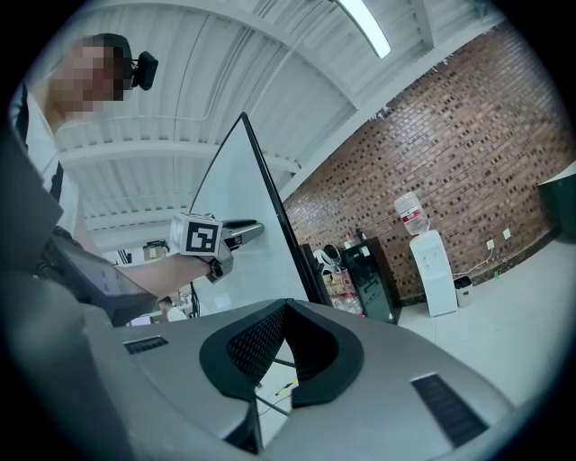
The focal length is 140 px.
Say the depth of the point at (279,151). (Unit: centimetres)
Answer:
The point at (279,151) sits about 243.7 cm away.
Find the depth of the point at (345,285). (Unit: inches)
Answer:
Looks like 75.3 in.
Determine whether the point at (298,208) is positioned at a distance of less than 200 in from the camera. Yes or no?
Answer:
Yes.
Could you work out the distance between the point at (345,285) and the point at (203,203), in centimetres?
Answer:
Roughly 208.9 cm.
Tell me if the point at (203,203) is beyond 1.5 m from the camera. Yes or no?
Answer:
No.
